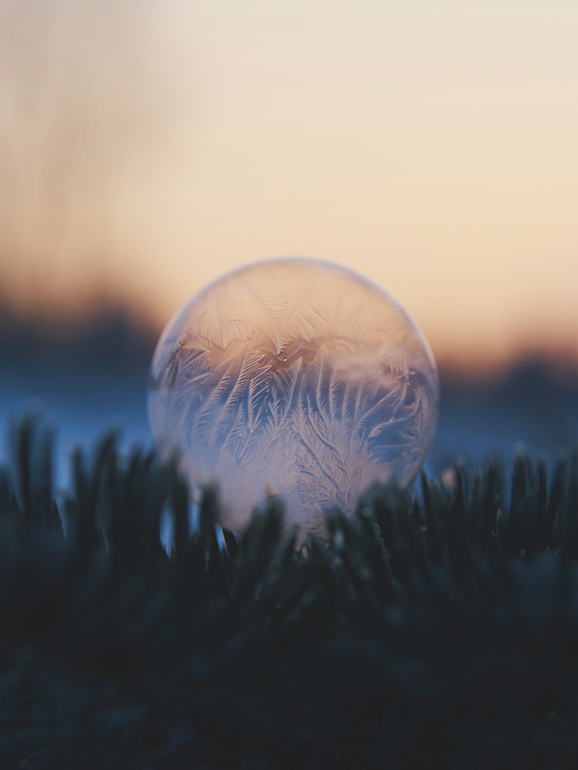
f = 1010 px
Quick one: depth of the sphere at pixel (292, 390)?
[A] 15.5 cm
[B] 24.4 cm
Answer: A
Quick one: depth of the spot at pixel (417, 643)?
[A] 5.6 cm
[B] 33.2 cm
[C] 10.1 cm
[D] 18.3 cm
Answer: C
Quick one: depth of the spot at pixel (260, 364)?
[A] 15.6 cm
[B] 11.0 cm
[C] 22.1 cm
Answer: A
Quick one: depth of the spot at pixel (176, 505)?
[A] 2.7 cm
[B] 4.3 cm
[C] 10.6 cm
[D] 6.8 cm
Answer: C
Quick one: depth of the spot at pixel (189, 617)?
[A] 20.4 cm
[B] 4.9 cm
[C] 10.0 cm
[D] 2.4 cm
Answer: C
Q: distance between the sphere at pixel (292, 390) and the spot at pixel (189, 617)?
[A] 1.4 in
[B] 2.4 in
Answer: B
